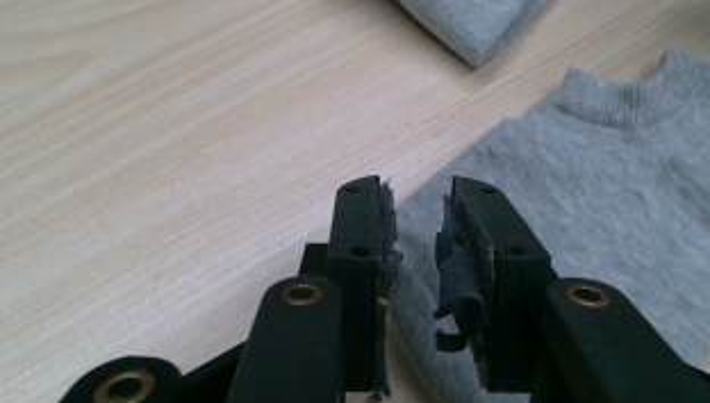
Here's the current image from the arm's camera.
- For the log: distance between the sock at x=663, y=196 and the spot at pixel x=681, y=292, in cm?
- About 3.0 cm
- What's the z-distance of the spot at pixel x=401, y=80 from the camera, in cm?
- About 16.6 cm
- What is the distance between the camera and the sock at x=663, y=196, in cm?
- About 13.8 cm
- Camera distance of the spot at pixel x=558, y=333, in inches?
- About 2.5 in
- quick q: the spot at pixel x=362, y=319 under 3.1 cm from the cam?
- No
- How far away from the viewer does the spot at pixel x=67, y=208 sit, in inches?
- About 5.5 in
